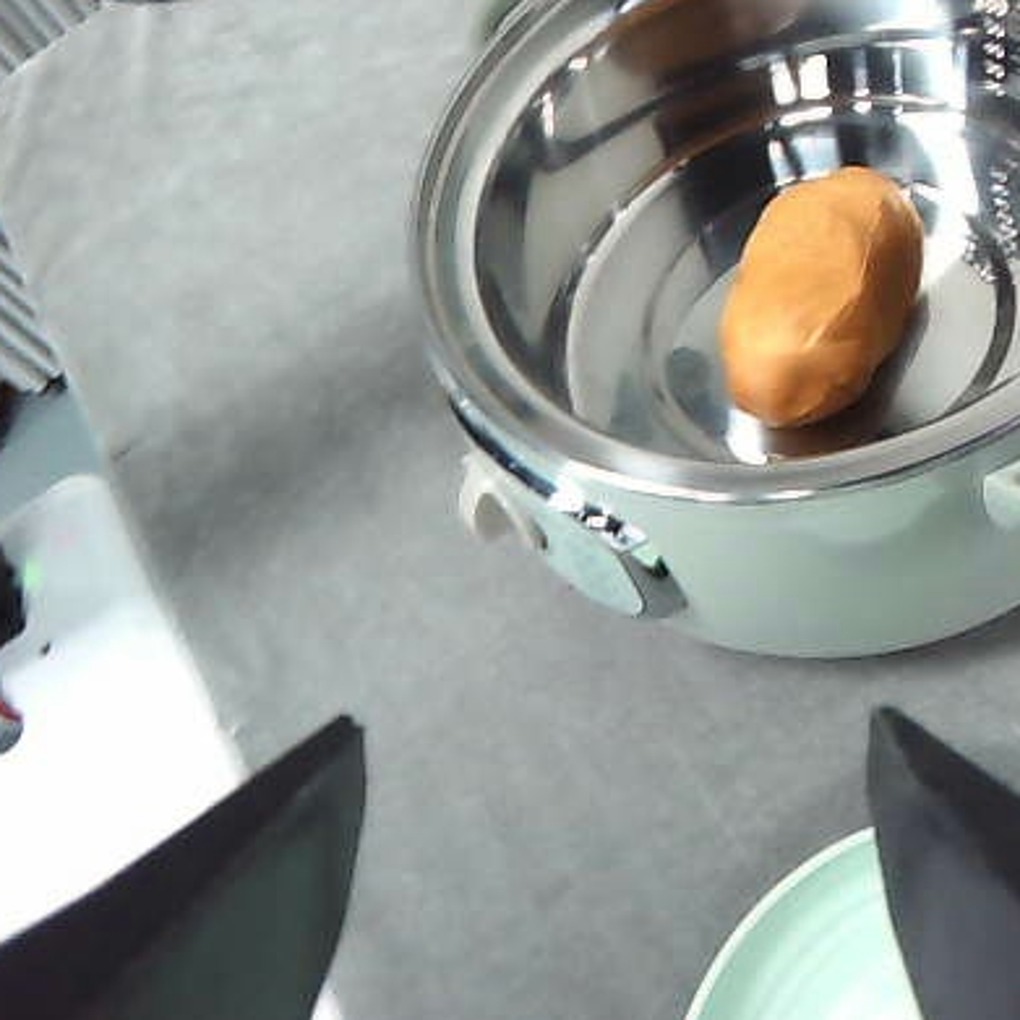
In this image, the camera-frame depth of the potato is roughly 36.6 cm.
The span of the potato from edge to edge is 6.1 cm.
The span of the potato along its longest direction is 8.9 cm.
